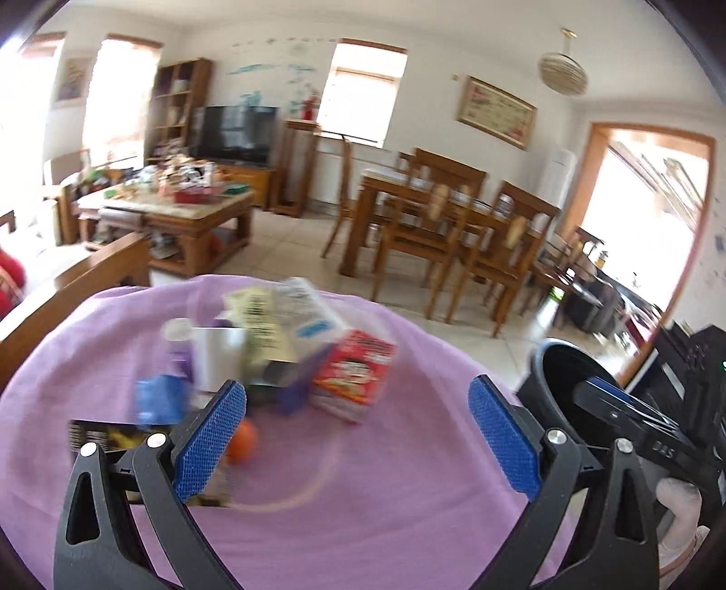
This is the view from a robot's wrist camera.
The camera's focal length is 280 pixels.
> depth check: point (199, 208) beyond point (288, 268)? True or false?
false
> camera to point (572, 277) longer than camera to point (238, 324)? True or false?
true
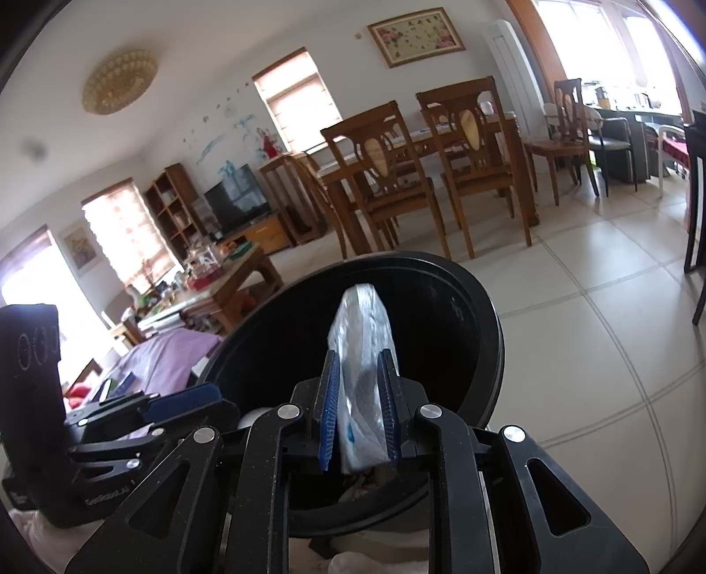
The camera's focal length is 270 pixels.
> depth check: point (361, 349) beyond point (167, 157)? True or false?
false
> camera to point (260, 162) longer than camera to point (255, 254)? True or false?
true
